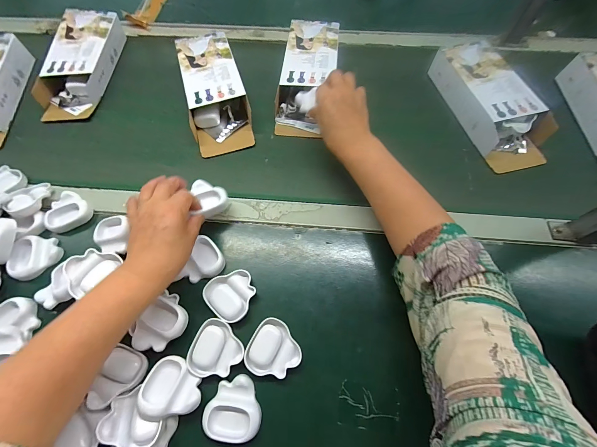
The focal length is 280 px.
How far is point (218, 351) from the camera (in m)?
0.329
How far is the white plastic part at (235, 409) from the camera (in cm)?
31.3
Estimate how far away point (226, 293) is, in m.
0.353
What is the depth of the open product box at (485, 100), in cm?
46.8
